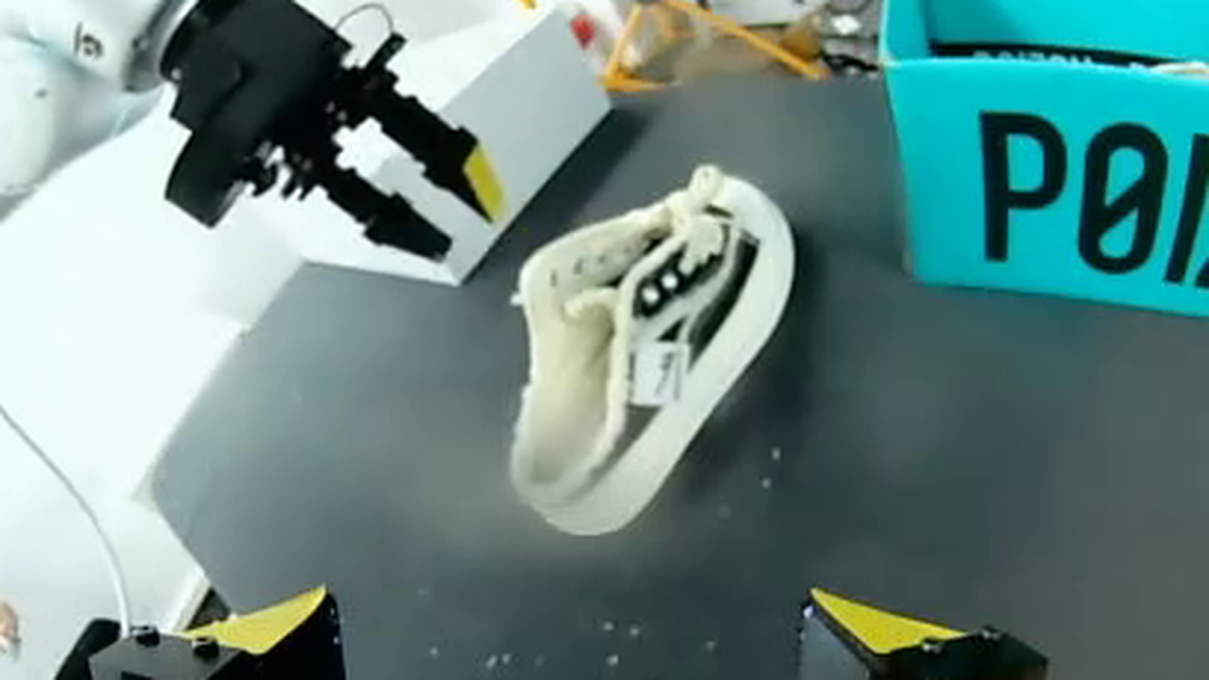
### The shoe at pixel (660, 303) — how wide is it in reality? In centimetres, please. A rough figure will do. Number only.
14

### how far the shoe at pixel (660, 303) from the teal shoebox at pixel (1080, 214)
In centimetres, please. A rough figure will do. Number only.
24

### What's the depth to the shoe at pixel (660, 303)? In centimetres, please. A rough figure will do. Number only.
33

